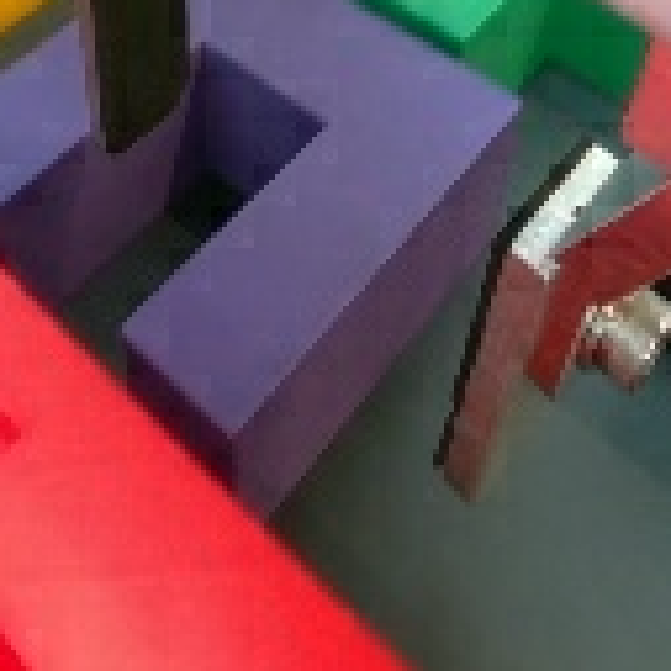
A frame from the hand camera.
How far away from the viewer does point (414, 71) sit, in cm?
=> Roughly 20.5 centimeters from the viewpoint.
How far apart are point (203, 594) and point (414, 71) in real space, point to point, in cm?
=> approx 13.1 centimeters
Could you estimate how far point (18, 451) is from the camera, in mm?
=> 110 millimeters from the camera.
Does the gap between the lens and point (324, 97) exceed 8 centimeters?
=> yep
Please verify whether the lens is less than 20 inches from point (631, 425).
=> yep
